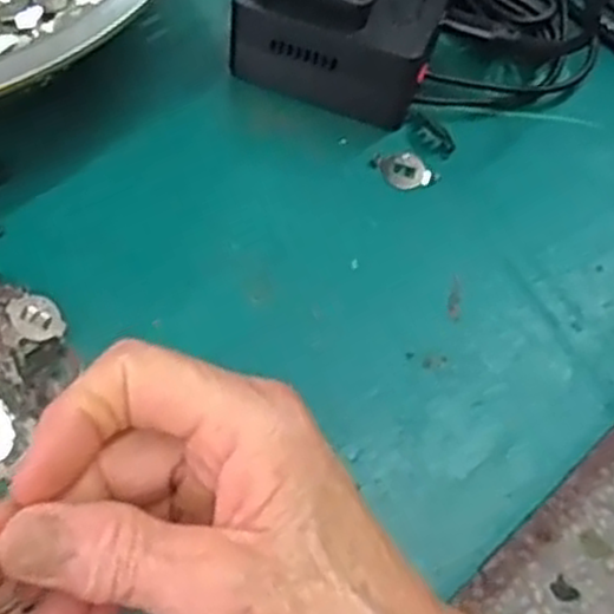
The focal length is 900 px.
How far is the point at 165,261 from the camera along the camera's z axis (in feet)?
1.08

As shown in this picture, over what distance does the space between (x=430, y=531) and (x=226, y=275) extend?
110mm

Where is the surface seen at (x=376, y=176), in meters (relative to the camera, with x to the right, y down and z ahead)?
(0.027, -0.051, 0.351)

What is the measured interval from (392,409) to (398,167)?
9.9 centimetres

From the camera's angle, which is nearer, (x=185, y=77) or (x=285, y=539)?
(x=285, y=539)

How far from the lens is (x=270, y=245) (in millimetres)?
335

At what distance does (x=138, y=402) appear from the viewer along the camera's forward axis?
9.24 inches

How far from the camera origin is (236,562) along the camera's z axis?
22.0 centimetres

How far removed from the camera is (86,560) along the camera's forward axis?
0.23m

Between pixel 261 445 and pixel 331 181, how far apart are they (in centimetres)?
14.8

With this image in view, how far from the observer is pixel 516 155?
0.36 meters

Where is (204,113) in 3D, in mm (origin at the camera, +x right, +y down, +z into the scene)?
(-42, -78, 358)

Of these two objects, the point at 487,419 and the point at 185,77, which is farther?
the point at 185,77

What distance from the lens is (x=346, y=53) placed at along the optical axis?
329 millimetres

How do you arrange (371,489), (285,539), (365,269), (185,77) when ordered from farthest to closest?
(185,77) → (365,269) → (371,489) → (285,539)

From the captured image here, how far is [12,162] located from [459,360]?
7.23 inches

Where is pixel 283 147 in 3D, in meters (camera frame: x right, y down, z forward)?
(-0.009, -0.064, 0.352)

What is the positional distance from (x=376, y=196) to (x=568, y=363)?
0.303 feet

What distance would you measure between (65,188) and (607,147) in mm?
220

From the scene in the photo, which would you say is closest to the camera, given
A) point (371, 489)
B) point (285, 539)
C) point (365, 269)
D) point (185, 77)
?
point (285, 539)

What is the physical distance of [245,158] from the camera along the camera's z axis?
0.35 m

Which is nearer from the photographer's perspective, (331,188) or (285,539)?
(285,539)

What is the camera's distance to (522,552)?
1.06m
